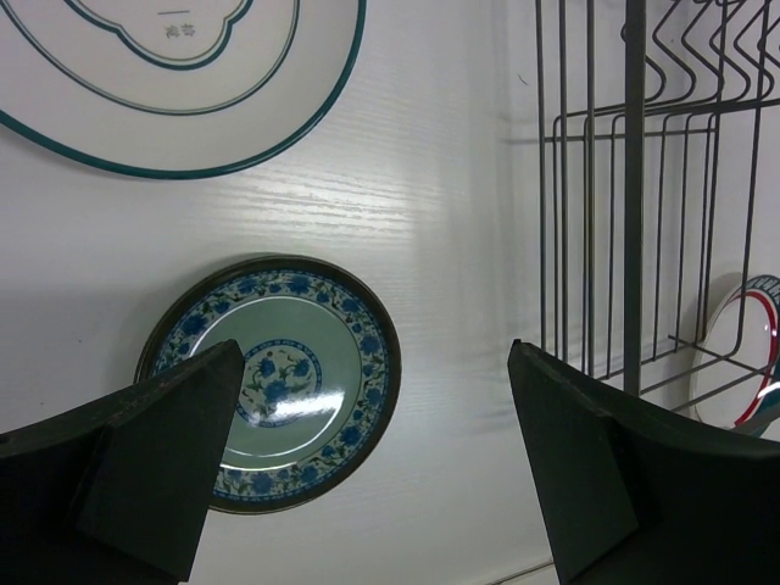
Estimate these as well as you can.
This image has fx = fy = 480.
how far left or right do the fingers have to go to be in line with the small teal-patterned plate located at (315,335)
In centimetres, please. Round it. Should be 4 centimetres left.
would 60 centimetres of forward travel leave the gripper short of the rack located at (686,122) no
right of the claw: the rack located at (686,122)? yes
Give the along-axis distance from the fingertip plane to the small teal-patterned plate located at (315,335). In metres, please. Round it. Estimated 0.08 metres.
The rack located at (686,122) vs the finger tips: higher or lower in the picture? The rack located at (686,122) is higher in the picture.
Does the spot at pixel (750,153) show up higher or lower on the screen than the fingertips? The spot at pixel (750,153) is higher in the image.
